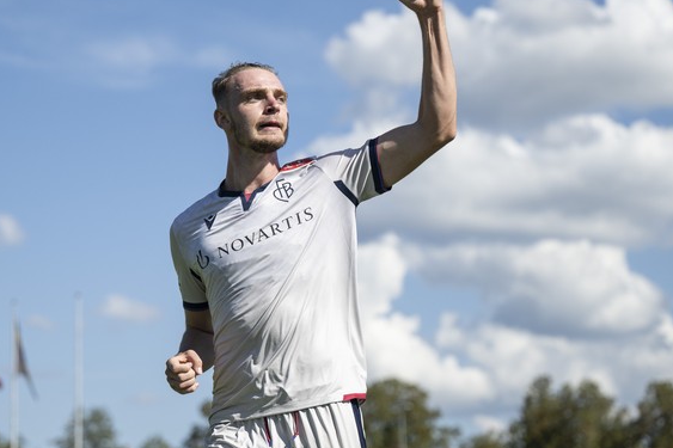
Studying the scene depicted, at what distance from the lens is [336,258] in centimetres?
585

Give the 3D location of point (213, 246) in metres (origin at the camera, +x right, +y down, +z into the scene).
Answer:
(-0.58, 0.11, 5.92)

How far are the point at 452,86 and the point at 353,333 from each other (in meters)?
1.23

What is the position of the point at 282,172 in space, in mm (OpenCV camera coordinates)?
(-262, -250, 6114)

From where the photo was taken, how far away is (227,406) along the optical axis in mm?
5820

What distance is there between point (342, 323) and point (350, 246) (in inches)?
15.1

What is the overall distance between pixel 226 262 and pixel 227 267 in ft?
0.09

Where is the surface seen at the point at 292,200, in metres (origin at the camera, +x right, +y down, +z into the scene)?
(-0.21, -0.11, 5.93)

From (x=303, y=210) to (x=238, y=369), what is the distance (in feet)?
2.62

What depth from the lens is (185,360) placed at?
5.69 m

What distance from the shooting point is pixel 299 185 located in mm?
5994

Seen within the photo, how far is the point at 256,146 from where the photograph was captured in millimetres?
6029

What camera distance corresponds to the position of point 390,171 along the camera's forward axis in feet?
19.3

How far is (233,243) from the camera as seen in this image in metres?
5.87

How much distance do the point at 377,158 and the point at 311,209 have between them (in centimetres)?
39

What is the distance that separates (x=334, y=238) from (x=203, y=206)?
2.35ft

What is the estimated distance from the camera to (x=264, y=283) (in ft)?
18.8

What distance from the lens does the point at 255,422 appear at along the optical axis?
5.70m
